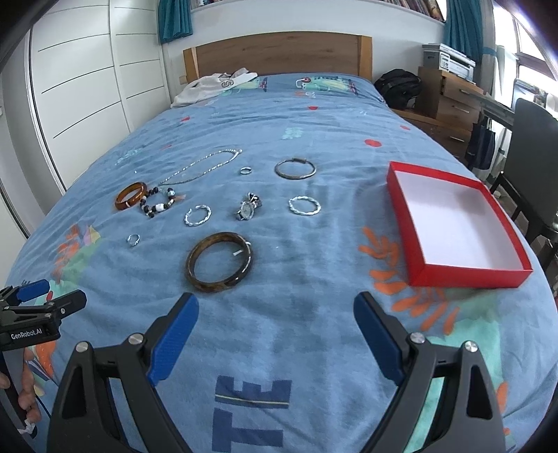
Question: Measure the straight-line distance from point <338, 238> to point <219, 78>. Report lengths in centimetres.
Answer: 145.8 cm

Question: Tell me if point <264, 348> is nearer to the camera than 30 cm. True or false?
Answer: True

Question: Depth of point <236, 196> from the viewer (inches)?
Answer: 12.0 in

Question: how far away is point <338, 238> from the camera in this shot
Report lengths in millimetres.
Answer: 232 mm

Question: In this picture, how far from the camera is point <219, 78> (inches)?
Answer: 44.5 in

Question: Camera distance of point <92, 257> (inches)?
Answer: 9.7 in

